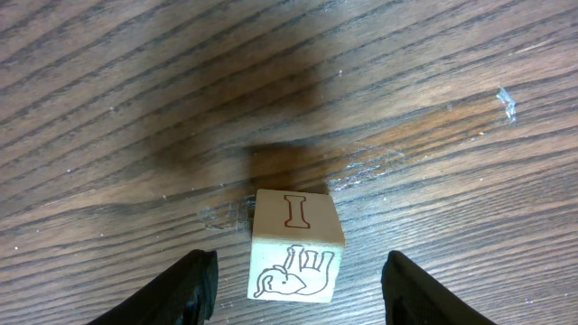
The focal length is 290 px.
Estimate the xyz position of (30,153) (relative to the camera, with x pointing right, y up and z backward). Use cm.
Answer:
(-9.9, 0.3, -11.0)

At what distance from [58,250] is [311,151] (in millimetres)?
119

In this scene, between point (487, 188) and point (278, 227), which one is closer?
point (278, 227)

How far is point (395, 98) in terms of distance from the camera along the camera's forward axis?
0.353ft

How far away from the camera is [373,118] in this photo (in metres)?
0.110

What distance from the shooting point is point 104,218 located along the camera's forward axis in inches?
4.83

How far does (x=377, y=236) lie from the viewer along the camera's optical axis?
5.20 inches

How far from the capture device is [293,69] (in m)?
0.102

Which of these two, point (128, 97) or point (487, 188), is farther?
point (487, 188)

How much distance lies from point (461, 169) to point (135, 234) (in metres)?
0.141

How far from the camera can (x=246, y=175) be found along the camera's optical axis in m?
0.117

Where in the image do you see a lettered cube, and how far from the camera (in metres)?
[293, 244], 0.093 metres

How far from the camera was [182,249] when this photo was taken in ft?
0.428

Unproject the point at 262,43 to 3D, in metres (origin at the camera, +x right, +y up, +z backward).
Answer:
(-0.009, 0.040, -0.098)

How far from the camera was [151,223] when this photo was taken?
12.4 cm

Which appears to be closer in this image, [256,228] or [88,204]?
[256,228]

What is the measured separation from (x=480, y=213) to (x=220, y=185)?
114 mm

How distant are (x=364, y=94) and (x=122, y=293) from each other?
0.143 m
